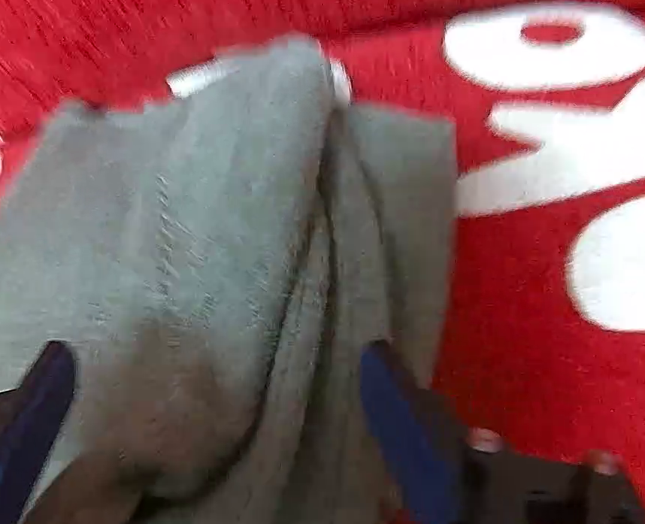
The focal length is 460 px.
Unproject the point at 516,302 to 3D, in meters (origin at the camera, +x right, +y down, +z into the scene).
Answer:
(0.070, 0.015, 0.155)

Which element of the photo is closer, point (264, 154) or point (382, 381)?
point (382, 381)

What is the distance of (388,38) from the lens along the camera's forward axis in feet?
0.767

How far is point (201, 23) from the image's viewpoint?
0.766 feet

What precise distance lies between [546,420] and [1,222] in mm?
255

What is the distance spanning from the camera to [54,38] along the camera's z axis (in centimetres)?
23.2

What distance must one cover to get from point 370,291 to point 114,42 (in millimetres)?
222

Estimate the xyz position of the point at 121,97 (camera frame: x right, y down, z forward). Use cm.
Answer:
(-14.0, -11.7, 29.1)

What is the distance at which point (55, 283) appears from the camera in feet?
0.533

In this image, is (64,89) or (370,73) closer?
(370,73)

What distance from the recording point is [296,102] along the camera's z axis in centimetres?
15.6

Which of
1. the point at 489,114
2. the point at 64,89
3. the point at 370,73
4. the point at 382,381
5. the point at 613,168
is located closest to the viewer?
the point at 382,381

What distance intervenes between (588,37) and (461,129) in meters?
0.105

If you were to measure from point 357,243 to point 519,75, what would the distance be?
13.0 cm

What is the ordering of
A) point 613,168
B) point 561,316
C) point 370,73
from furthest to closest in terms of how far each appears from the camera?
point 370,73, point 613,168, point 561,316

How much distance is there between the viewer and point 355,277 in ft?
0.500

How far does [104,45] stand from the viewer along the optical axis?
0.796 feet

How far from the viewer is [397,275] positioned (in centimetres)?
16.1

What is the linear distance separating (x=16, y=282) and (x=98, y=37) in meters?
0.164

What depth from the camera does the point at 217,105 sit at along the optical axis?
17.5 centimetres

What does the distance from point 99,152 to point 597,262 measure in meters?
0.235

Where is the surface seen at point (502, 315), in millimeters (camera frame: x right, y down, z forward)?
(64, 19, 154)

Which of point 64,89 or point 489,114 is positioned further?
point 64,89
